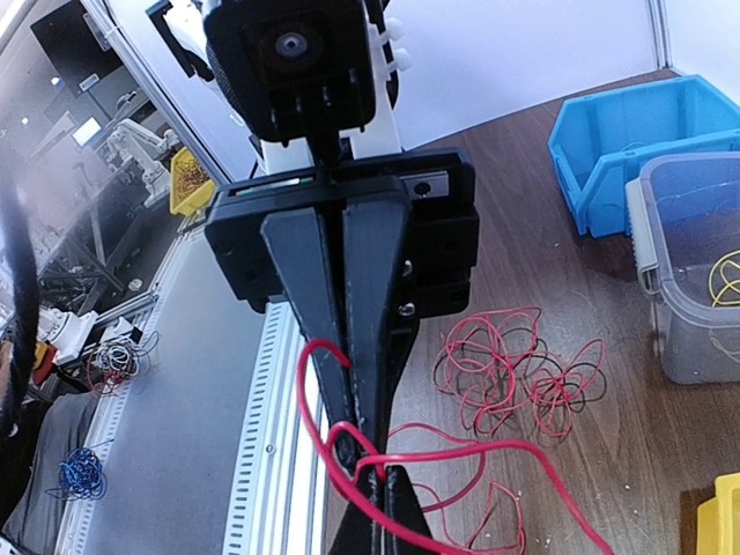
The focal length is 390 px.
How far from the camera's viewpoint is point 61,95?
274.1 cm

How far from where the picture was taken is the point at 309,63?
0.085 metres

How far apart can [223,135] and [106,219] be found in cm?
339.7

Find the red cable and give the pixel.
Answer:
(497, 445)

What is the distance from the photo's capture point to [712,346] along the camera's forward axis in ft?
0.662

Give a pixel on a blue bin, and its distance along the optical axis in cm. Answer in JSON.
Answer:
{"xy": [630, 132], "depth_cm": 42.1}

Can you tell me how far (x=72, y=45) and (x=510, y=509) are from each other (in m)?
1.132

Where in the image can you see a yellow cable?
(722,279)

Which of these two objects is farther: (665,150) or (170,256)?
(170,256)

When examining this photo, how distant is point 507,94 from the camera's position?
27.06 inches

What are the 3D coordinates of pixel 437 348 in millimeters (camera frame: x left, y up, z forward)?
(-66, -79, 412)

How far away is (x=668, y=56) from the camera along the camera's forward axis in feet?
1.884

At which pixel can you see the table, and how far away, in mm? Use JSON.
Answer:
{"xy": [520, 369], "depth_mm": 352}

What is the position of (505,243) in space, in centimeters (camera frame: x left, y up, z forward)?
(-16.1, 3.9, 46.8)

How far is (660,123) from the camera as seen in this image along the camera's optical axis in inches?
15.74

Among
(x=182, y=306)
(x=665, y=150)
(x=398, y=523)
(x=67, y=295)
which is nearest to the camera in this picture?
(x=398, y=523)

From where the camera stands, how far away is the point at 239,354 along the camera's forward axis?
1.796 ft

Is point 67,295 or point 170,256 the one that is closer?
point 170,256

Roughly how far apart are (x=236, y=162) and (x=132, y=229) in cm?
347.1

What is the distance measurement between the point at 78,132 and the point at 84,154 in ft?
0.830

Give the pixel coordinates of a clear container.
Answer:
(660,278)

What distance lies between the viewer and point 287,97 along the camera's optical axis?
0.093 meters
